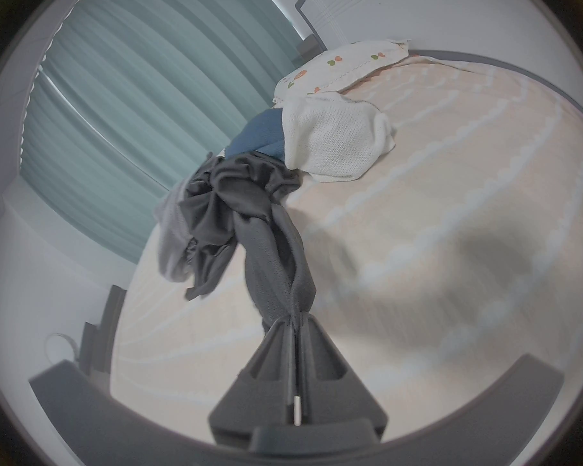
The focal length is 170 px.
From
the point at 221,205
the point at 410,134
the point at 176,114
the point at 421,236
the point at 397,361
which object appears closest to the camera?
the point at 397,361

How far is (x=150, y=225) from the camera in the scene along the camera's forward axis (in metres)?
1.57

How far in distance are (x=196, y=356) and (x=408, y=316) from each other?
0.27 m

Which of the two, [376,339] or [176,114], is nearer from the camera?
[376,339]

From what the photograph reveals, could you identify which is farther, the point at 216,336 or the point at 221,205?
the point at 221,205

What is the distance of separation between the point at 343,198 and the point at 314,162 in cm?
5.6

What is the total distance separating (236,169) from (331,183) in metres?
0.13

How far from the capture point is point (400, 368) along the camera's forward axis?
78 mm

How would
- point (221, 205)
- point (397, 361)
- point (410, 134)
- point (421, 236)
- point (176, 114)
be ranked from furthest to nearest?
point (176, 114) > point (221, 205) > point (410, 134) > point (421, 236) > point (397, 361)

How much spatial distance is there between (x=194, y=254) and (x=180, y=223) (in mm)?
63

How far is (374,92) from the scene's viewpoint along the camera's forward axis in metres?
0.27

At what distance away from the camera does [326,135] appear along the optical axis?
0.16 metres

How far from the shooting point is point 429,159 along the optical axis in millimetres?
135

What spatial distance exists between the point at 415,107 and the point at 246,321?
384 mm

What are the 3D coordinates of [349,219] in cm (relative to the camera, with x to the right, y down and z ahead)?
(5.8, -1.4, 16.2)

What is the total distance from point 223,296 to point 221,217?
115mm

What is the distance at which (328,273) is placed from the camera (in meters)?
0.15

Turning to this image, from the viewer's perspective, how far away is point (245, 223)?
0.19m

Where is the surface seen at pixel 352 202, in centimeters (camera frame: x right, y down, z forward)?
(6.5, -3.2, 17.0)

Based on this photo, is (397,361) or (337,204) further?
(337,204)

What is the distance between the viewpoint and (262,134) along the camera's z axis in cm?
22.3

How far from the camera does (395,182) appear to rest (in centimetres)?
14.9

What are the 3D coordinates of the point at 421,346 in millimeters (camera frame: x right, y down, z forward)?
(85, 74, 78)
